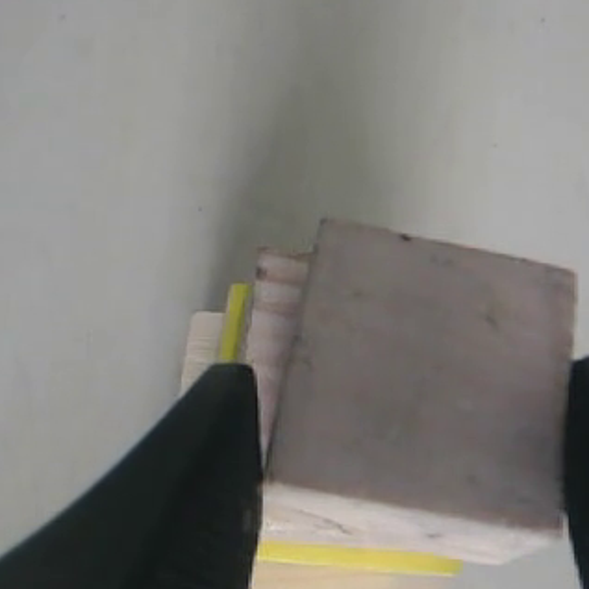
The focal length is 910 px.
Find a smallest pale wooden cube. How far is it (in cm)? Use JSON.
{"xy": [417, 432], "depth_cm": 11.0}
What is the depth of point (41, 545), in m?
0.075
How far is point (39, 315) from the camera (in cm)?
34.6
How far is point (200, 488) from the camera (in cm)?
8.7
